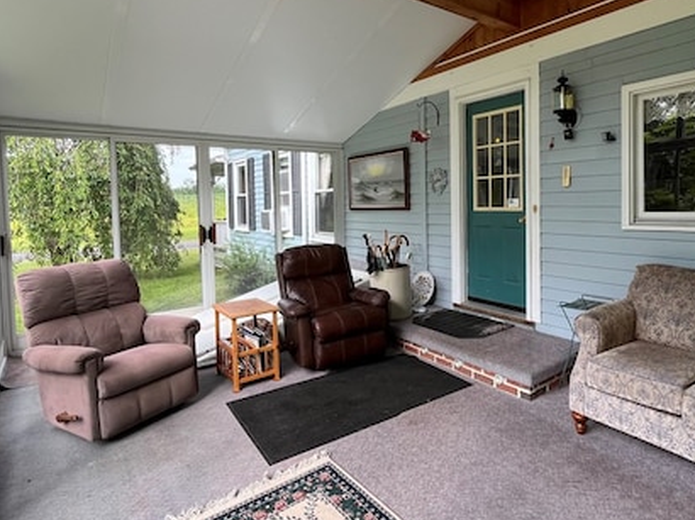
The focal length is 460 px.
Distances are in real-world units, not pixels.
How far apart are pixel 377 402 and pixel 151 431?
140 cm

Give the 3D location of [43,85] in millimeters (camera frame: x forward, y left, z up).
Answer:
(3904, 2338, 1399)

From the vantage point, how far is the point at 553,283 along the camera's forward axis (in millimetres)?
3744

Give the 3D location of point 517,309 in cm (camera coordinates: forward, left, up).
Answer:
(423, -165, -46)

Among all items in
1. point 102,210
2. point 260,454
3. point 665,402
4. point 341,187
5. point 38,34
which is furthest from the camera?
point 341,187

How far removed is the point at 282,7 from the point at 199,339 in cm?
312

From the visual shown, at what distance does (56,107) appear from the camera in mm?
4249

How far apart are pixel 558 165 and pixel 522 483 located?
2.49 meters

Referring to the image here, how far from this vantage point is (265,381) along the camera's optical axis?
380 centimetres

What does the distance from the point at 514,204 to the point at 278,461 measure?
2929 millimetres

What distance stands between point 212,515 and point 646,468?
2.11 metres

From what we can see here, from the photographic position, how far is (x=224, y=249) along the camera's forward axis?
5.30m

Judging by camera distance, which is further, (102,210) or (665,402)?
(102,210)

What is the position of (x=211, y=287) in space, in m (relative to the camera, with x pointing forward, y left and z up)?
(5.22, 1.39, -0.26)

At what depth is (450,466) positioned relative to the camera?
2.43 metres

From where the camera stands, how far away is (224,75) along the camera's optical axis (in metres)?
4.09

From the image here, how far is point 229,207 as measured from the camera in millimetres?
5542

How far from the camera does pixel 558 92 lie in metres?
3.38

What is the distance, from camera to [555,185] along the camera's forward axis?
3615 millimetres

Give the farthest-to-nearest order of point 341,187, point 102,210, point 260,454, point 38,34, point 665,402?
point 341,187 > point 102,210 > point 38,34 > point 260,454 > point 665,402

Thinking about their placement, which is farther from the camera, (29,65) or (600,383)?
(29,65)

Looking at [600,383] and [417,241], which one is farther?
[417,241]

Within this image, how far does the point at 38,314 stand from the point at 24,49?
5.97ft
